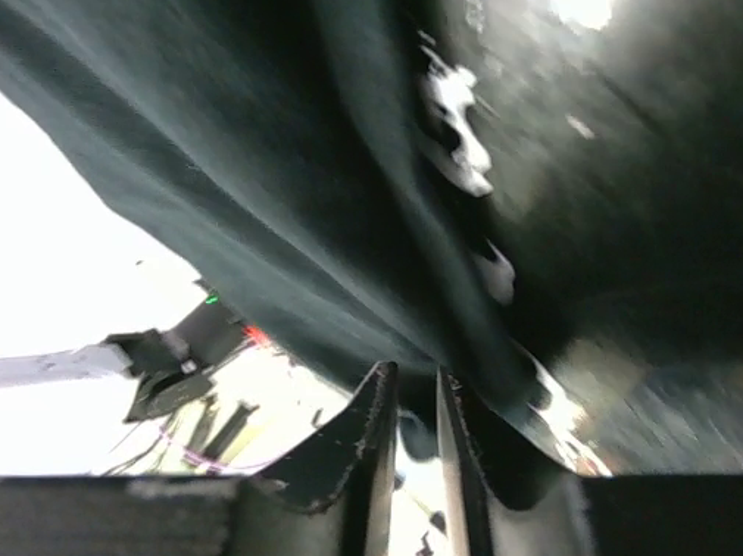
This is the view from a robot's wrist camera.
Left or right of the gripper: the black fabric at (302, 93)?
Left
depth of the black fabric at (302, 93)
Round it. Spell it out.
Nine centimetres
